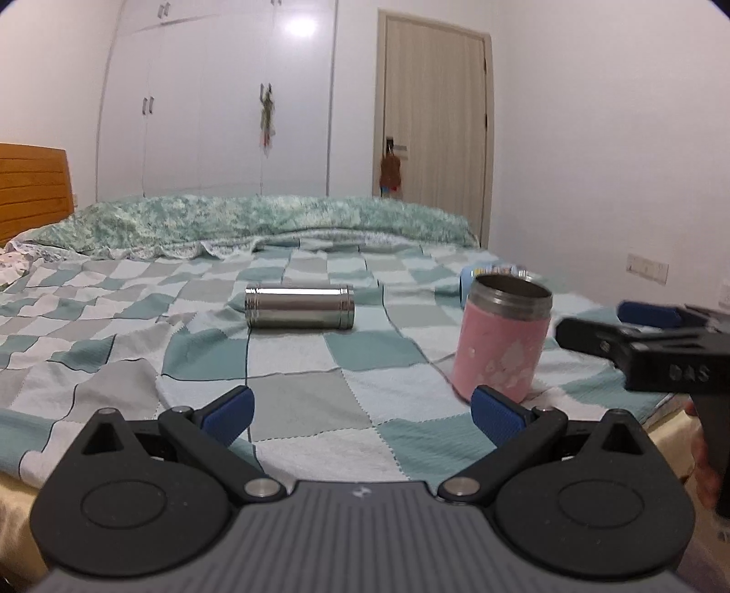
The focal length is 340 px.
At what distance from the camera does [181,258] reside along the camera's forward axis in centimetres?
87.8

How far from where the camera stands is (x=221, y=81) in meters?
1.802

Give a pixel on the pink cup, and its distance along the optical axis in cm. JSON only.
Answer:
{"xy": [501, 338], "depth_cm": 26.5}

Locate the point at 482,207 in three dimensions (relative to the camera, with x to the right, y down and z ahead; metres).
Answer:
(0.901, -0.739, 2.416)

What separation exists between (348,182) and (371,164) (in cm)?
19.8

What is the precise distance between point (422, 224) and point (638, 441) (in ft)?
3.758

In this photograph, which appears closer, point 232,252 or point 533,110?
point 232,252

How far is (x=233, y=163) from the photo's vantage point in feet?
6.569

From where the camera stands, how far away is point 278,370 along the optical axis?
1.145 ft

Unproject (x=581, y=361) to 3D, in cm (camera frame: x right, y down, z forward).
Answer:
(26.5, 6.9, 35.2)

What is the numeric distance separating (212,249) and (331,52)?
184.7cm

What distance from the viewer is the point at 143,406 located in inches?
9.80

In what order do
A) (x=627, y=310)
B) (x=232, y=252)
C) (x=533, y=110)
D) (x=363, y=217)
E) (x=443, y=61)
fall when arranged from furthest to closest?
(x=443, y=61)
(x=533, y=110)
(x=363, y=217)
(x=232, y=252)
(x=627, y=310)

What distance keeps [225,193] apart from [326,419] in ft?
7.081

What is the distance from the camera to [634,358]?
11.0 centimetres

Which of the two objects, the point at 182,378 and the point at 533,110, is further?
the point at 533,110

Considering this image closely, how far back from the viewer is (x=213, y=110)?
185.9cm

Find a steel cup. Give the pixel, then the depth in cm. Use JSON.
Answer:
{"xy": [299, 307], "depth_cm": 45.8}

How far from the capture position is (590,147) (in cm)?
140.5
